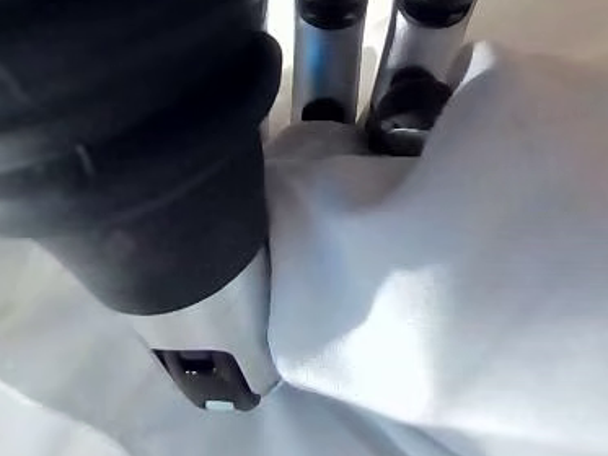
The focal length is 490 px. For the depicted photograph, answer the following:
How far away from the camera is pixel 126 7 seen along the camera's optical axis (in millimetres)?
53

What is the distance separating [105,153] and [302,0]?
2.66 inches

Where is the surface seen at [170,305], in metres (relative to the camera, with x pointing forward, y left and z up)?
(0.096, 0.026, -0.015)

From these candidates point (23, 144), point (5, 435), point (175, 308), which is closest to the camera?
point (23, 144)

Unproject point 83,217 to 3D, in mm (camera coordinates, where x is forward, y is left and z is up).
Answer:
(73, 34, 2)

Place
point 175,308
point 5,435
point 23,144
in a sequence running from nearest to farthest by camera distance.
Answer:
point 23,144, point 175,308, point 5,435

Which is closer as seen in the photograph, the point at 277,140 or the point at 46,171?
the point at 46,171

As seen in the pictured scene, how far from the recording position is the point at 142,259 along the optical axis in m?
0.085

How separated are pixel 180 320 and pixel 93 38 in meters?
0.059

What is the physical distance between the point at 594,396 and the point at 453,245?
3.7 cm

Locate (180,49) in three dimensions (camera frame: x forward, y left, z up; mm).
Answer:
(61, 16, 23)

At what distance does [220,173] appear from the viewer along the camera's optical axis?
0.259ft

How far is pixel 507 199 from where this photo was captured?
95 millimetres

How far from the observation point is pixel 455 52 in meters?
0.119

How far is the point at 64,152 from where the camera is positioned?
6.5 centimetres

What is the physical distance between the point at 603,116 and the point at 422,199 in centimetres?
3.9

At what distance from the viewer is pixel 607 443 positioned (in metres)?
0.098

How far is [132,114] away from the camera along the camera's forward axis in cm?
6.4

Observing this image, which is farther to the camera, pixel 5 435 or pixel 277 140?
pixel 5 435

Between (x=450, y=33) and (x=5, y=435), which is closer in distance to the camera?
(x=450, y=33)

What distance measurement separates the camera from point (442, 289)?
0.098 m

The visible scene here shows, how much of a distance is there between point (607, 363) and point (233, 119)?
0.259 ft
